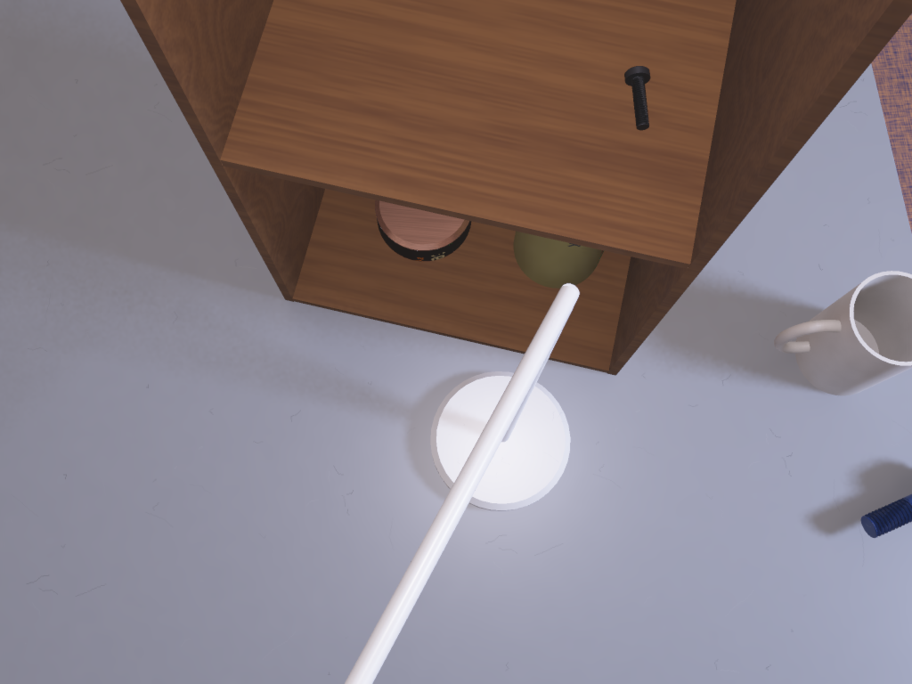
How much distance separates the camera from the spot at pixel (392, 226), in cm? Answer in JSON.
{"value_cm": 76.5}
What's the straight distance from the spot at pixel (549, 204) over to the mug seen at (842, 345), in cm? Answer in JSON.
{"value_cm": 31.4}
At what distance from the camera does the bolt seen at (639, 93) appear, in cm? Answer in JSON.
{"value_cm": 53.2}
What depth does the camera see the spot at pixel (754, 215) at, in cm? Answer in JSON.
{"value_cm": 81.9}
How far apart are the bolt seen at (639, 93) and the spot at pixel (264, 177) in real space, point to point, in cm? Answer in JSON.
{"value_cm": 26.2}
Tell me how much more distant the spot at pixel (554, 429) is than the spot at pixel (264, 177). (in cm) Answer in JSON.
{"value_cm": 12.1}
